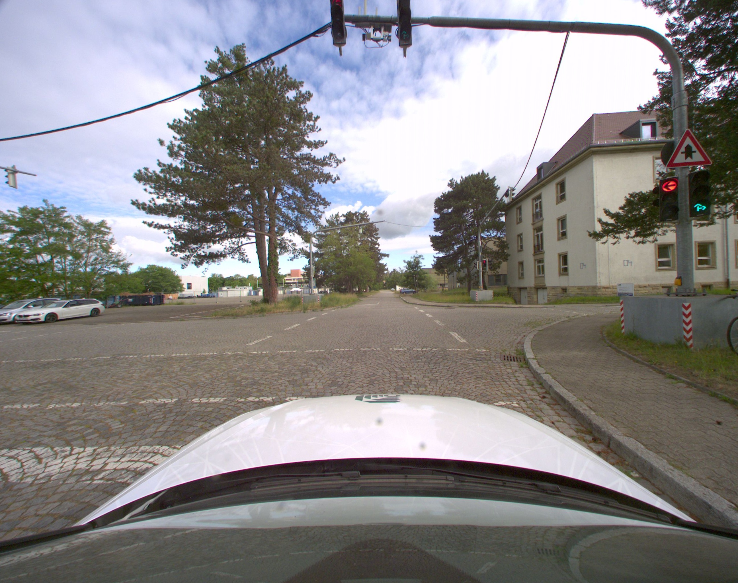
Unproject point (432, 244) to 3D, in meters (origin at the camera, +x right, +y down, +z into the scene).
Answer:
(8.40, -6.54, 39.88)

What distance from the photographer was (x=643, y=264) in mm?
22018

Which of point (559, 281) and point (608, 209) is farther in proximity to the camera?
point (559, 281)

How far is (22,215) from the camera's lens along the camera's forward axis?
83.9 ft

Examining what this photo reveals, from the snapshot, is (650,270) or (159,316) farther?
(650,270)

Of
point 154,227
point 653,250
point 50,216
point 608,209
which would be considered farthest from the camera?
point 50,216

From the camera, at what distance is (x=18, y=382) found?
5333 mm

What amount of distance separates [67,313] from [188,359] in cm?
2130

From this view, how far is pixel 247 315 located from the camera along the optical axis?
17.6 meters

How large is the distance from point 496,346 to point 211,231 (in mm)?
20853

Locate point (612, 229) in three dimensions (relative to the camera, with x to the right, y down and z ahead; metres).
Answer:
(9.59, -2.39, 11.12)

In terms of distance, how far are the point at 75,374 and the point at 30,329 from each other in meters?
15.7

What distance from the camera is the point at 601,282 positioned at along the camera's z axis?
22215mm

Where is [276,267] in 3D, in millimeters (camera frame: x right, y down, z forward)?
(-8093, -1864, 22853)

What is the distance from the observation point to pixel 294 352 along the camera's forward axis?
6.66m

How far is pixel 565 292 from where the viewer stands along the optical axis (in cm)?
2674

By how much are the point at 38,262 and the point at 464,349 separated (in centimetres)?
3930

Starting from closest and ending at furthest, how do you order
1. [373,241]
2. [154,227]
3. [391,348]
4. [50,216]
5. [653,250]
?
[391,348] < [154,227] < [653,250] < [50,216] < [373,241]

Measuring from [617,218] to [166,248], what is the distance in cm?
2801

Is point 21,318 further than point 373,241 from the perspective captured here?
No

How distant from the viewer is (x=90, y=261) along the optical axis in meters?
31.7

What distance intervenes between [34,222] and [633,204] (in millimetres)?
43262

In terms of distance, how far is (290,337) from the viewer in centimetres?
902
